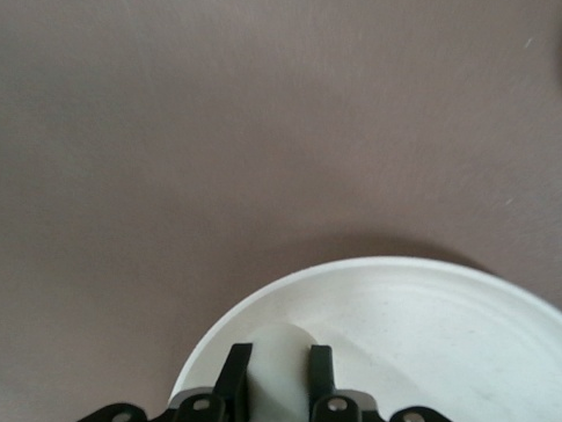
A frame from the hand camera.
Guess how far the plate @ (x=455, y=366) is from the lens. The plate @ (x=455, y=366) sits about 7.0 inches away.
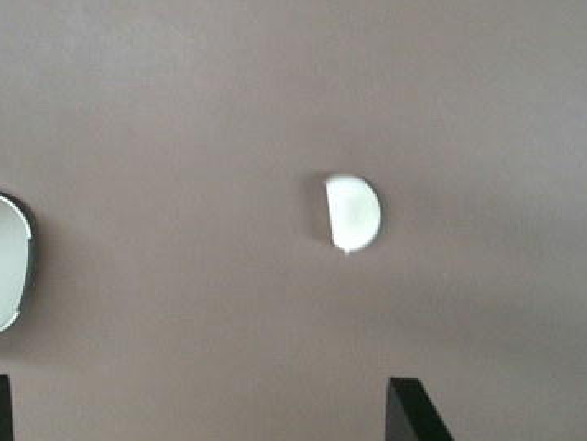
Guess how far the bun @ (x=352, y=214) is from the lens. The bun @ (x=352, y=214) sits about 21.8 inches away.
